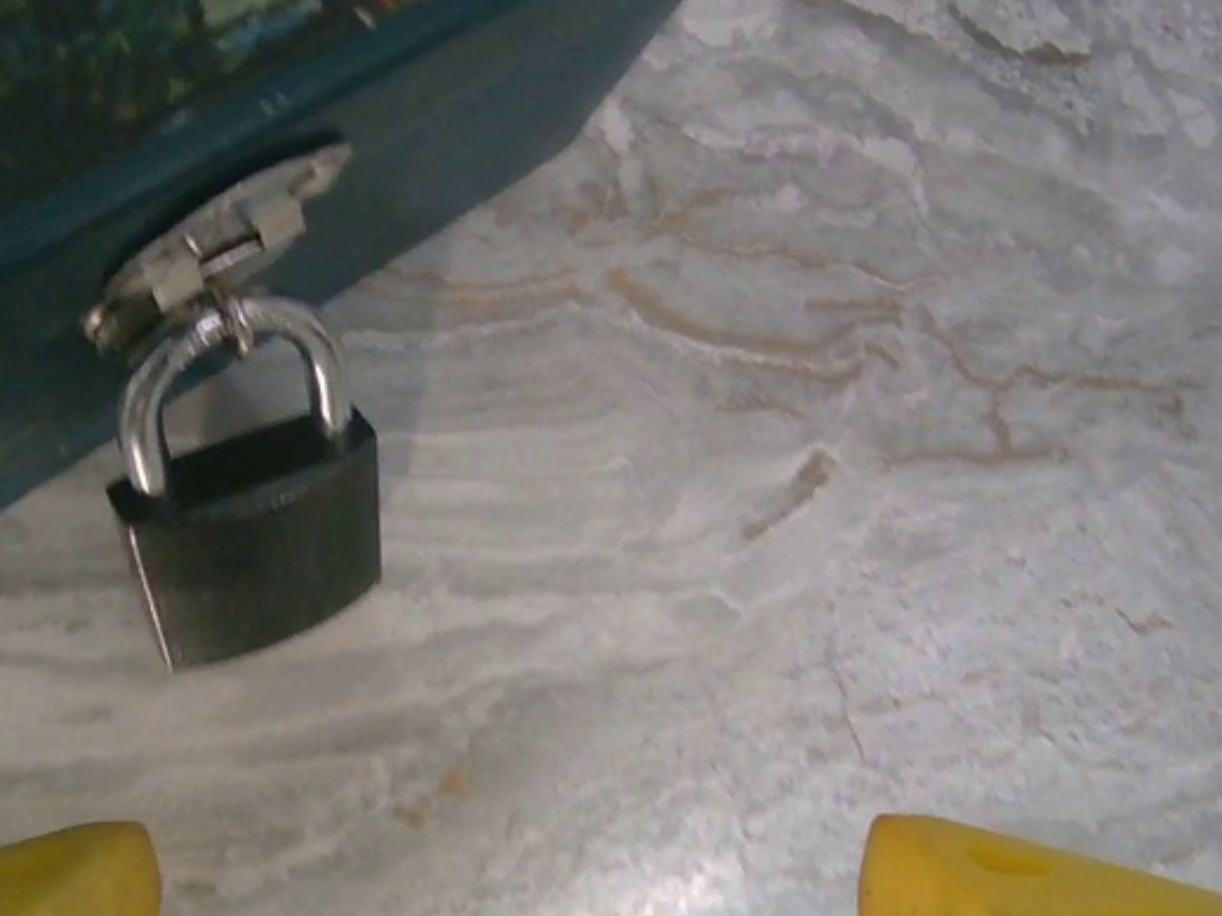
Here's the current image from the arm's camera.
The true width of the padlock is 31 millimetres.
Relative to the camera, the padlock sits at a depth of 107 millimetres.
